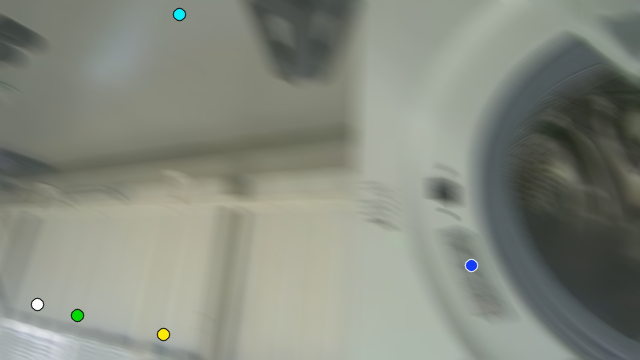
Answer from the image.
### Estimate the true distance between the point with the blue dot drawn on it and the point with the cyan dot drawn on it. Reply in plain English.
0.79 metres

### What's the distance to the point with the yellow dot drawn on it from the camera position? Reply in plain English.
Somewhere near 1.56 metres.

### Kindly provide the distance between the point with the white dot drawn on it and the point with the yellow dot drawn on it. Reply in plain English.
approx 0.81 metres

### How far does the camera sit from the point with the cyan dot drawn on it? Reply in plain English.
The camera is 0.88 metres from the point with the cyan dot drawn on it.

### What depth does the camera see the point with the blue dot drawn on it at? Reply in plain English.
Estimated at 0.40 metres.

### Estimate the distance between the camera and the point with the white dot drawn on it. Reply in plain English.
Maybe 1.91 metres.

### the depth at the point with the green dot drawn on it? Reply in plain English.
The depth is 1.77 metres.

